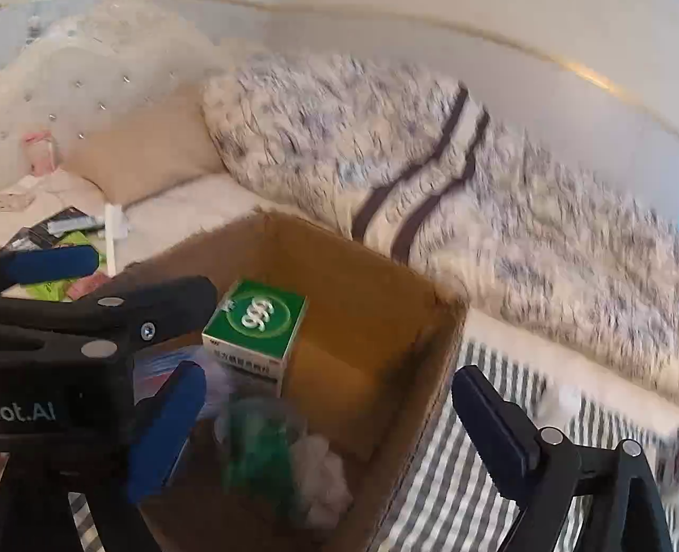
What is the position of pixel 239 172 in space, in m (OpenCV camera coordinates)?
(-0.237, -0.248, 0.727)

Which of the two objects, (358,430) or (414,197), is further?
(414,197)

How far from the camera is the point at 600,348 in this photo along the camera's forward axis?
1.381ft

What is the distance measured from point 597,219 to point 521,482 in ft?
2.787

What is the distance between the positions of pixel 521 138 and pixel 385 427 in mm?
926

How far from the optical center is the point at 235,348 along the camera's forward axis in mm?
262

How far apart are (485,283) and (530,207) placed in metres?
0.346

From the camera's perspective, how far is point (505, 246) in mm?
564

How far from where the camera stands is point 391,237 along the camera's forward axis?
0.570 metres

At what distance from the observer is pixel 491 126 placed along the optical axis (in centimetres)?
80.1

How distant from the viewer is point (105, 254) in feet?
1.380

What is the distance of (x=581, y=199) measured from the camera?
651mm

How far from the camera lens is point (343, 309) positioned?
33.3 centimetres

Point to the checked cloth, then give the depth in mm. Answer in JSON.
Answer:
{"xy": [489, 501], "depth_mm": 243}

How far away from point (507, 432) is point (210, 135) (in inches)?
33.76

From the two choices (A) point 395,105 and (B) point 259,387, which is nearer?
(B) point 259,387

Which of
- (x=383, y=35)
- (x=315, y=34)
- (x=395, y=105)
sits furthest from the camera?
(x=315, y=34)

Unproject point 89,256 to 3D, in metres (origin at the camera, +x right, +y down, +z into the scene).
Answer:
(-0.141, -0.011, 0.145)
